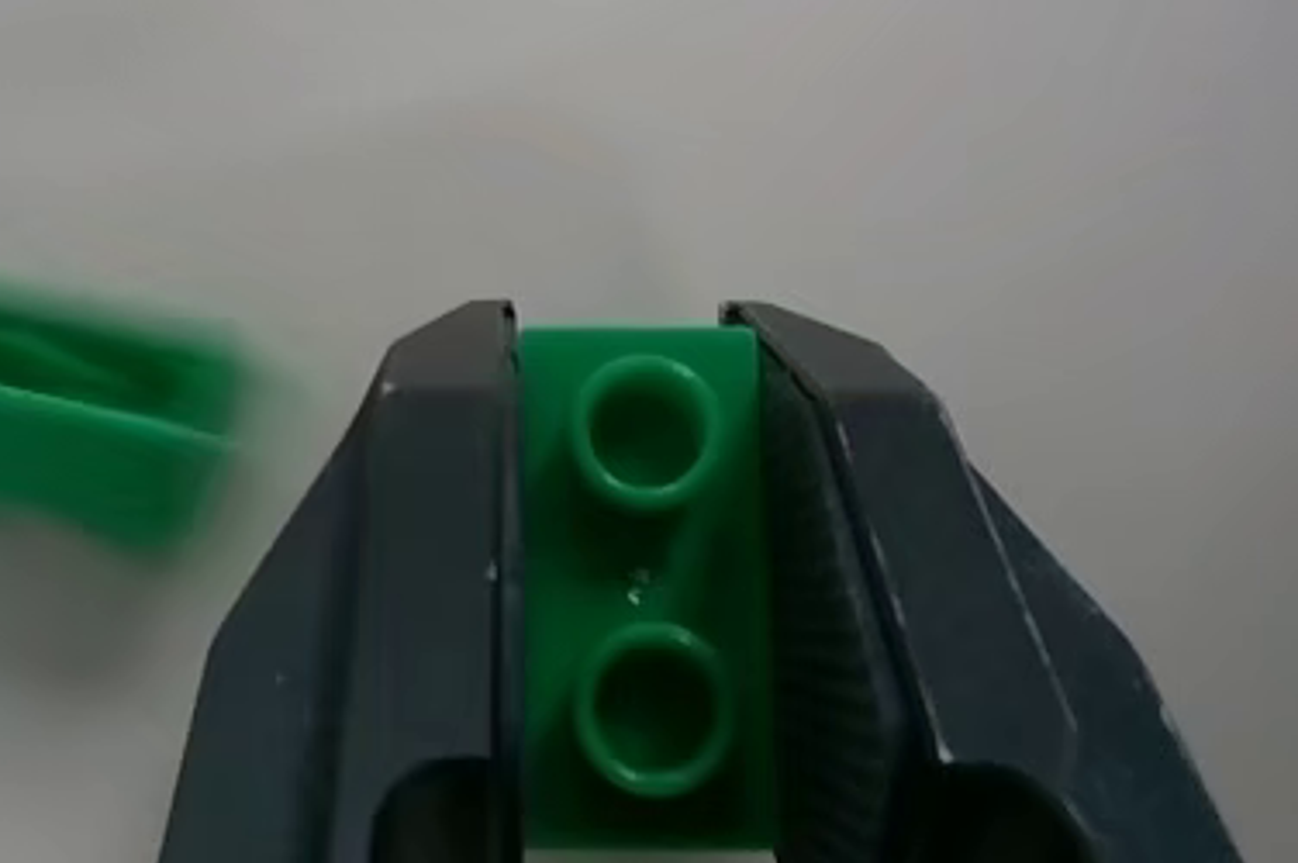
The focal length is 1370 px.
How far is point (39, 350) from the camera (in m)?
0.111
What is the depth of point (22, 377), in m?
0.110
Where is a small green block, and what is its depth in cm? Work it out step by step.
Pixel: (633, 605)
Opposite edges: (649, 329), (649, 847)
Size in the image = 847 - 329 = 518 px
True size: about 3.1 cm
Depth = focal length * true size / size in the image = 1370 * 3.1 / 518 = 8.2 cm
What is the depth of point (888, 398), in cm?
8.0
